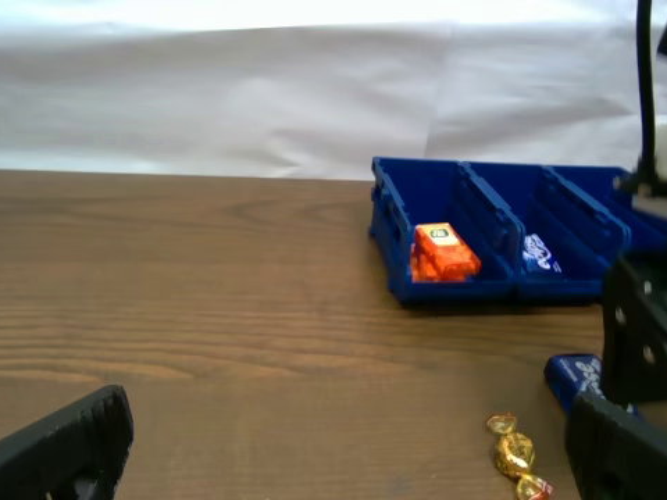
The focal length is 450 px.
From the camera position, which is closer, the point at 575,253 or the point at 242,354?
the point at 242,354

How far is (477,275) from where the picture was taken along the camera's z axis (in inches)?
16.38

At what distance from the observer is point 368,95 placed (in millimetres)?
558

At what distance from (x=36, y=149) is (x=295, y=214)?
335mm

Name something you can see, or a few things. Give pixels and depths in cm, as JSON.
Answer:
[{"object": "white sheet", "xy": [184, 84], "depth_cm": 53.4}]

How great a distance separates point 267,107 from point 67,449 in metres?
0.521

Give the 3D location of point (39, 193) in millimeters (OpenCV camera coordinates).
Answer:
(-341, -65, 524)

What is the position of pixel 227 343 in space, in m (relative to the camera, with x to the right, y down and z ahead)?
(-0.081, 0.072, 0.347)

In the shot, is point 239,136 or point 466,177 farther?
point 239,136

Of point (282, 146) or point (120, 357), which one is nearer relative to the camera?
point (120, 357)

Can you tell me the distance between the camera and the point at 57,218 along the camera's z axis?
1.582 feet

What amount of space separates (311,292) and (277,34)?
307 millimetres

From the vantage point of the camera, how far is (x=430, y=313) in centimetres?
39.6

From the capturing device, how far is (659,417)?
314mm

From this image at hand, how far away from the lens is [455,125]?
0.589 metres

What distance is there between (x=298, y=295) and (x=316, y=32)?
31.0 cm

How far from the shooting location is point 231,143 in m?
0.578

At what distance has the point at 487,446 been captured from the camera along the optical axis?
0.285 meters
